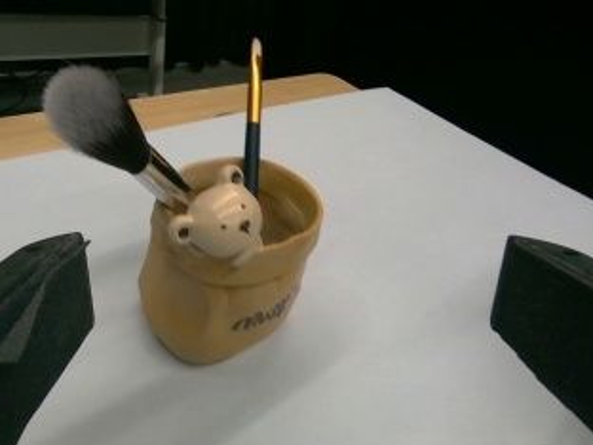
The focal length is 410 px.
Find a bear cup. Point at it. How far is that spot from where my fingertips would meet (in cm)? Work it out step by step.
Where the fingertips would meet: at (286, 256), depth ≈ 11.4 cm
Bear cup: at (215, 303), depth ≈ 17.6 cm
Forward = object depth - fingertip depth = 17.6 - 11.4 = 6.2 cm
Right of the fingertips ≈ -2.5 cm
Down from the fingertips ≈ 2.4 cm
Distance = √(forward² + right² + down²) = √(6.2² + (-2.5)² + 2.4²) = 7.1 cm
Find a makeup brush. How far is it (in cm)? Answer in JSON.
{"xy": [86, 107], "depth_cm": 12.5}
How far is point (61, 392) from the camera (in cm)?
18.5
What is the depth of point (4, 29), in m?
1.340
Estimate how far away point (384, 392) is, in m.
0.216
